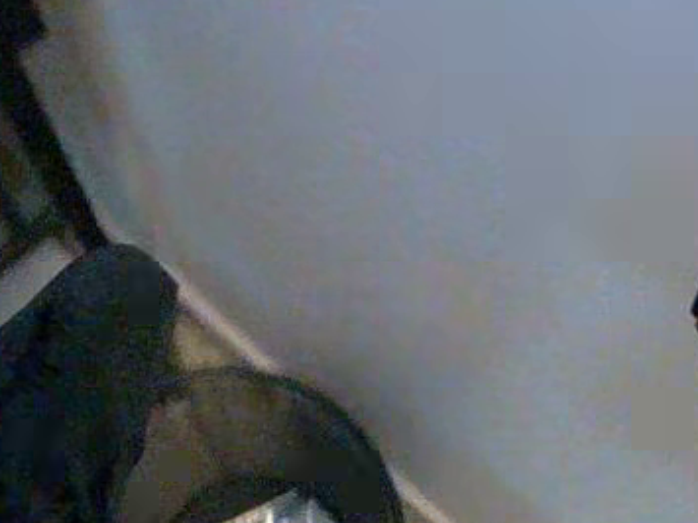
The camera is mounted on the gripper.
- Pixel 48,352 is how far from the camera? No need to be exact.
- 76 mm
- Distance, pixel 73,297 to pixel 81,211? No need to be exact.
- 453 mm
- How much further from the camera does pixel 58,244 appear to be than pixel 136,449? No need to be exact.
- 466 mm
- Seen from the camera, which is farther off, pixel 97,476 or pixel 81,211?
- pixel 81,211
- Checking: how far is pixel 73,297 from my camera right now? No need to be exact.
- 84 mm
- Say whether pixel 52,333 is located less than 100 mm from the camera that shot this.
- yep
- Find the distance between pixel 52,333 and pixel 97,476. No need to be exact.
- 14 mm
